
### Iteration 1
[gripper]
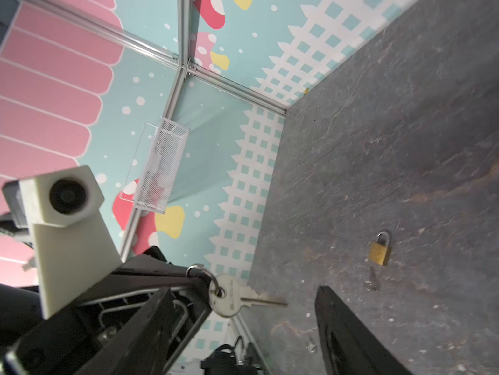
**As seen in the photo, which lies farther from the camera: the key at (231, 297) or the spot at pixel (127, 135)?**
spot at pixel (127, 135)

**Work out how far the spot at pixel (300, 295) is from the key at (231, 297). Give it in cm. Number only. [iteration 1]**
40.9


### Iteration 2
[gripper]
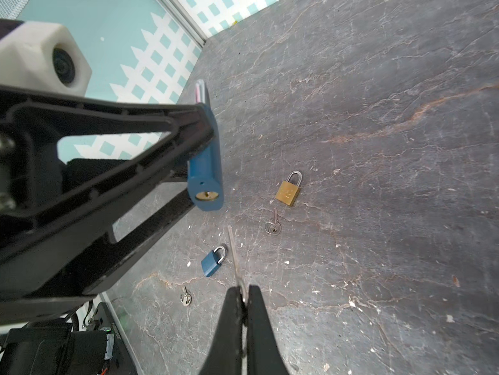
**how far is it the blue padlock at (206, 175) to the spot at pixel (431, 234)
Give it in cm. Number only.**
19.7

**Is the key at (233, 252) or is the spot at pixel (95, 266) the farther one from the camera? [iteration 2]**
key at (233, 252)

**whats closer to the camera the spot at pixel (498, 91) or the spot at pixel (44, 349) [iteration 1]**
spot at pixel (44, 349)

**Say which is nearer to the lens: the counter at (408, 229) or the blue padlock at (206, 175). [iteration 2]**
blue padlock

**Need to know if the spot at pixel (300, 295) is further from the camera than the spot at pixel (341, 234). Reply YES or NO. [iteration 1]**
YES.

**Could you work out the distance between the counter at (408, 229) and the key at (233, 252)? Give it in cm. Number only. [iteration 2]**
19.0

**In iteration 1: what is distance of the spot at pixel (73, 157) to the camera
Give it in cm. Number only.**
67.5

